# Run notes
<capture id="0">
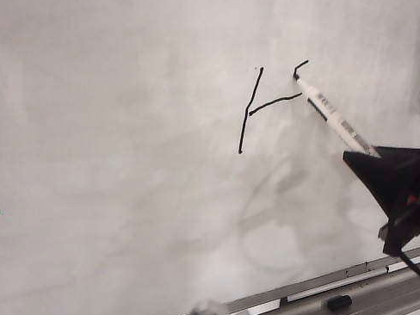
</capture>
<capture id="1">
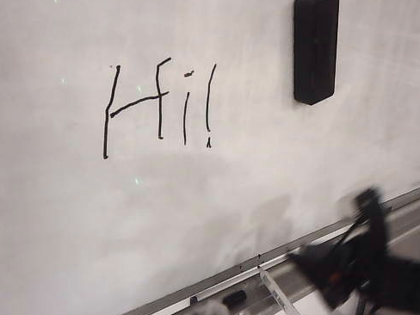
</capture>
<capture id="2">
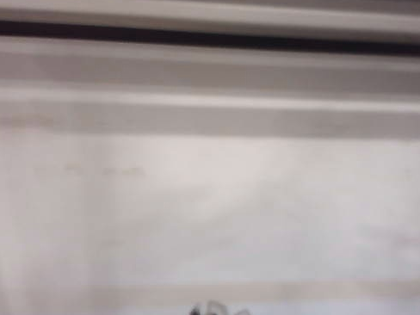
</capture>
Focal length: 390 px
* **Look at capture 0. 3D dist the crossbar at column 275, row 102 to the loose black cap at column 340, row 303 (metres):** 0.316
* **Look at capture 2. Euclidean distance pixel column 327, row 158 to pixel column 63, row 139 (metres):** 0.297
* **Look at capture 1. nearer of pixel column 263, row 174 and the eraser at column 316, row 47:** eraser at column 316, row 47
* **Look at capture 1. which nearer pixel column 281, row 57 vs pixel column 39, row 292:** pixel column 39, row 292
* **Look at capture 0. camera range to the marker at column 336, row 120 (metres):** 0.364
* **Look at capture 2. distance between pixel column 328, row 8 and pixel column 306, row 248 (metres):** 0.306
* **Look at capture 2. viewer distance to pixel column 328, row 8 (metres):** 0.358
